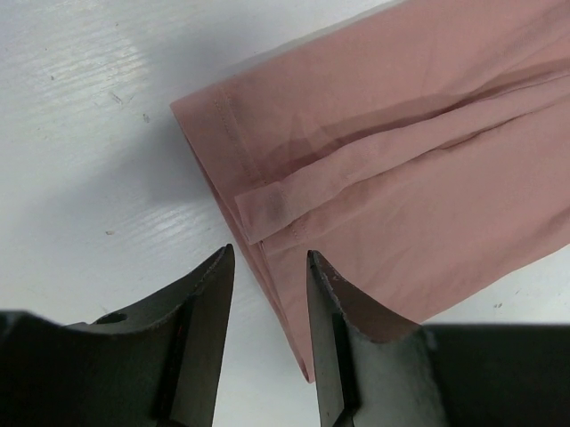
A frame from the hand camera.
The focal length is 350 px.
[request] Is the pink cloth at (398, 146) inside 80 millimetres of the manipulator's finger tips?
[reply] No.
